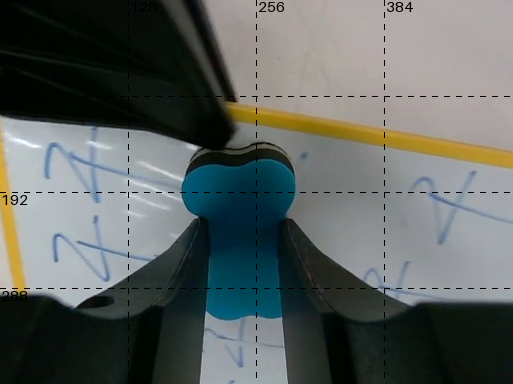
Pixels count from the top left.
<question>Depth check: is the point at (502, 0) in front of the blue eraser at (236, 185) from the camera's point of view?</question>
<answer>Nope.</answer>
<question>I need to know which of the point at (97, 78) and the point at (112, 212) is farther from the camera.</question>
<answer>In terms of distance to the camera, between the point at (97, 78) and the point at (112, 212) the larger belongs to the point at (112, 212).</answer>
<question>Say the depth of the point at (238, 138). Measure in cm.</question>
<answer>From the viewpoint of this photo, the point at (238, 138) is 15.3 centimeters away.</answer>
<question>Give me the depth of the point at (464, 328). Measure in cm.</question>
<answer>The distance between the lens and the point at (464, 328) is 3.4 centimeters.</answer>
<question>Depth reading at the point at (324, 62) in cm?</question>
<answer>As far as I can tell, the point at (324, 62) is 32.1 centimeters from the camera.</answer>
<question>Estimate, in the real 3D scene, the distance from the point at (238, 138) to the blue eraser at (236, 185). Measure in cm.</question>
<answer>The point at (238, 138) and the blue eraser at (236, 185) are 2.2 centimeters apart.</answer>
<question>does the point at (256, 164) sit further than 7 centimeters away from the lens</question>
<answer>Yep.</answer>
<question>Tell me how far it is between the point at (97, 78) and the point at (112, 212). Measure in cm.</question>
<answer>Measured point to point, the point at (97, 78) and the point at (112, 212) are 8.1 centimeters apart.</answer>
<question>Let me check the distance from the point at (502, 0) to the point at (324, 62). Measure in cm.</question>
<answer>The distance of the point at (502, 0) from the point at (324, 62) is about 17.2 centimeters.</answer>
